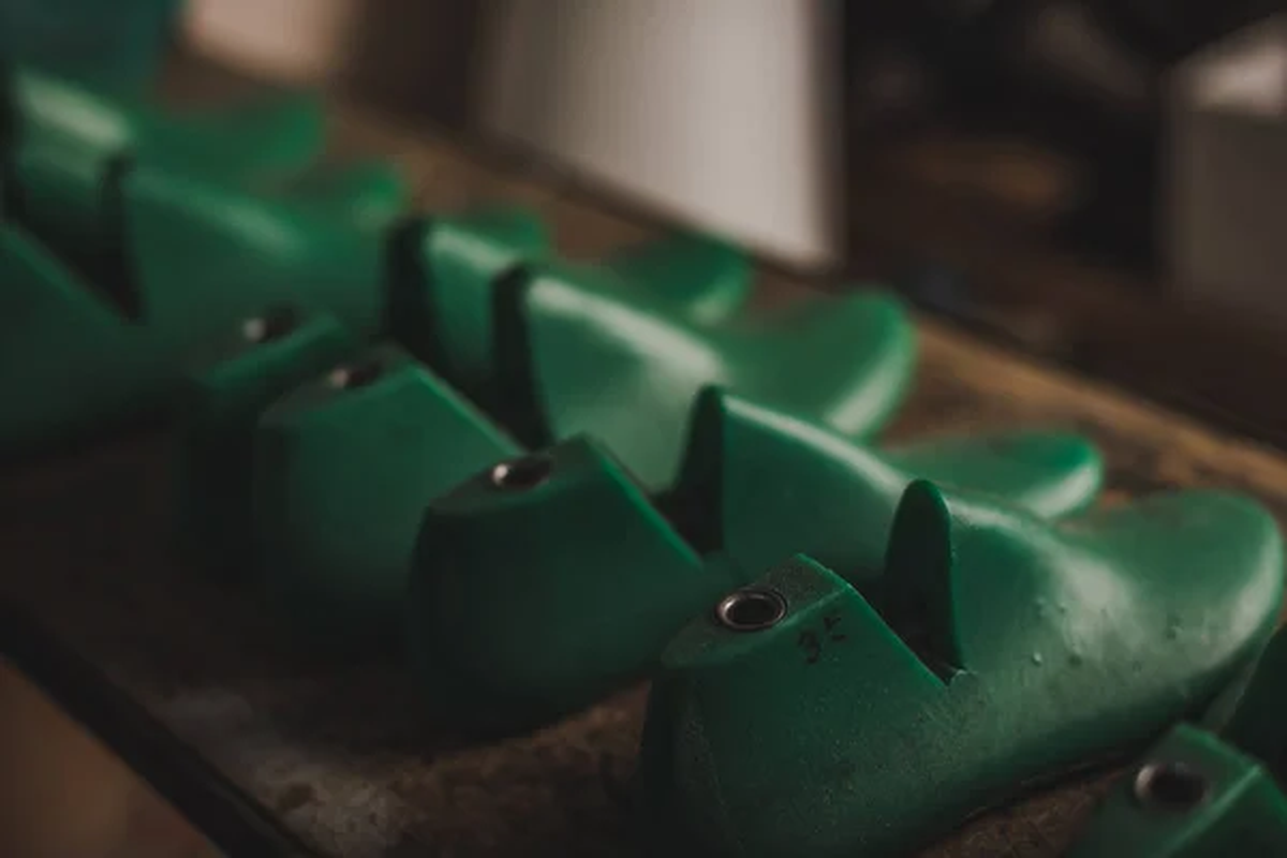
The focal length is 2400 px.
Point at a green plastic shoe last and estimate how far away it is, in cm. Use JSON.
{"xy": [642, 565], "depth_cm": 71.6}
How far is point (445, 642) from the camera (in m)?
0.714
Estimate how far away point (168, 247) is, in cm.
88.3
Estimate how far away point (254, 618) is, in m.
0.796
